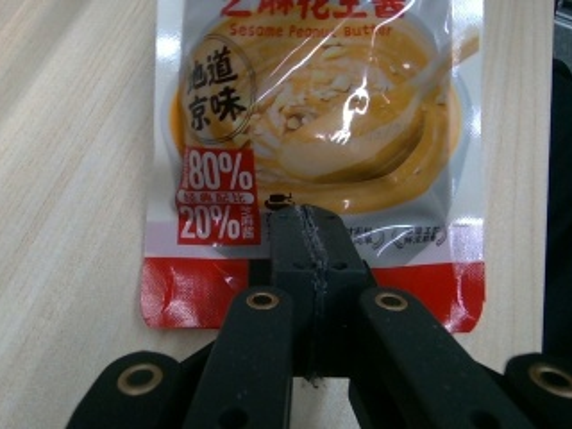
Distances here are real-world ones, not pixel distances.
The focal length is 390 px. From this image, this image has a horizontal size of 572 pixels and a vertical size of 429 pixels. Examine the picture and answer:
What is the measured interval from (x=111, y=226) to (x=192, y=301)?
3.3cm

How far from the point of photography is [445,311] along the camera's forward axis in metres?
0.095

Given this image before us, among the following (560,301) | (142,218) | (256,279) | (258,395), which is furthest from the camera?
(560,301)

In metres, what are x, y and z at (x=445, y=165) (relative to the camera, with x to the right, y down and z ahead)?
(0.047, -0.014, 0.116)

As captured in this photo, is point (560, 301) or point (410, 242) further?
point (560, 301)

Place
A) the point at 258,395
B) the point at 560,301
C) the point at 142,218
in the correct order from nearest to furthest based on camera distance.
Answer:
the point at 258,395, the point at 142,218, the point at 560,301

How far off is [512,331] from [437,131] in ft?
0.210

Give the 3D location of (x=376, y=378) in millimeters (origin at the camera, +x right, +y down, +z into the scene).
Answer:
(15, 27, 66)

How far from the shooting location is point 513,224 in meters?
0.131

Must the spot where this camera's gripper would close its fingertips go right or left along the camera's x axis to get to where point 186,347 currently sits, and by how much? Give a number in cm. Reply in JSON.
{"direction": "left", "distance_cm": 3.1}

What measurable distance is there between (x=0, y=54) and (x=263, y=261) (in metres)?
0.114

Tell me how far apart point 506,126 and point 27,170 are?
162mm

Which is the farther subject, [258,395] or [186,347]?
[186,347]

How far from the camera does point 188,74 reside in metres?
0.113

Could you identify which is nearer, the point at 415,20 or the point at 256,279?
the point at 256,279

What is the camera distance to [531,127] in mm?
146

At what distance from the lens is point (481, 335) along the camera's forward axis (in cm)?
11.7

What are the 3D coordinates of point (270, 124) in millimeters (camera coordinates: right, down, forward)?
(-4, -26, 110)

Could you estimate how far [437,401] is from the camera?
0.049 m

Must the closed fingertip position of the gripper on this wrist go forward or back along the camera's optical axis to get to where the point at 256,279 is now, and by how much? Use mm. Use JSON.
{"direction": "back", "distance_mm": 26}

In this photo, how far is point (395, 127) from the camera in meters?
0.114

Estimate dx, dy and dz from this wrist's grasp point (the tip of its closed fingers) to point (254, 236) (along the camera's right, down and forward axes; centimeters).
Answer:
(-1.2, -0.2, -2.0)

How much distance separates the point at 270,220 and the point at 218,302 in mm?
23

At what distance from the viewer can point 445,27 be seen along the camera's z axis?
117 mm

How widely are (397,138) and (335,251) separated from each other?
5.0 centimetres

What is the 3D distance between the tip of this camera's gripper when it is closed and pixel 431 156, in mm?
45

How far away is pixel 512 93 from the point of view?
0.151 metres
